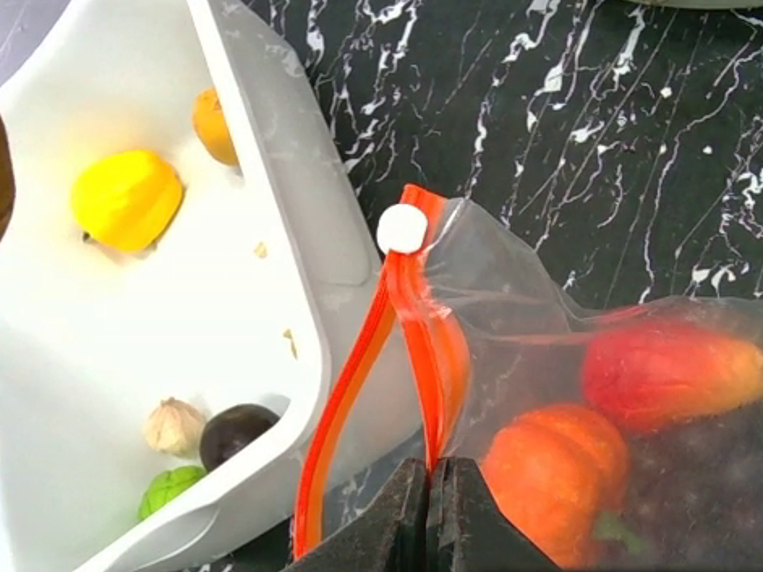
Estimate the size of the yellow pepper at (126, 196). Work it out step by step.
Physical size ≈ 9.4 cm
Edges: (92, 238), (160, 157)
Size in pixels = sqrt((160 - 92)^2 + (238 - 157)^2) = 106 px
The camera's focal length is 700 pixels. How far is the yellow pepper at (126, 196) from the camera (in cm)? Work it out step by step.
Distance from the camera = focal length * physical size / size in pixels = 700 * 9.4 / 106 = 62.1 cm
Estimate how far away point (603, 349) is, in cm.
29.9
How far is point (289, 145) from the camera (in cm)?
44.1
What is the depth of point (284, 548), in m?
0.528
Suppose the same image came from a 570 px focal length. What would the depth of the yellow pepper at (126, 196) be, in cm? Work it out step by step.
Distance from the camera = focal length * physical size / size in pixels = 570 * 9.4 / 106 = 50.5 cm
